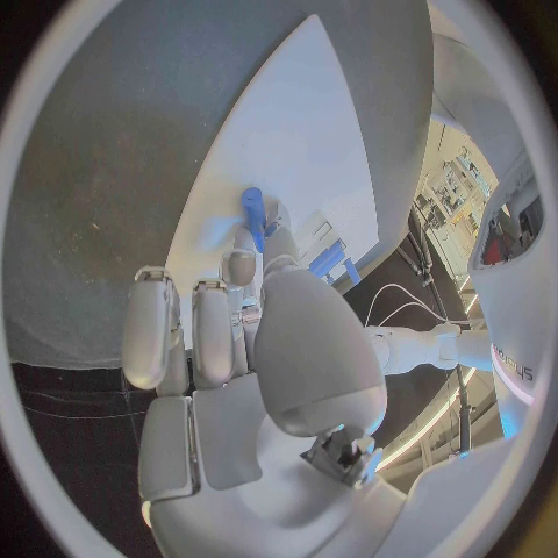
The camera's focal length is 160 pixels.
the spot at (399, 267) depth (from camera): 0.614 m
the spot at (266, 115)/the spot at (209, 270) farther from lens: the spot at (209, 270)
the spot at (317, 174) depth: 0.115 m
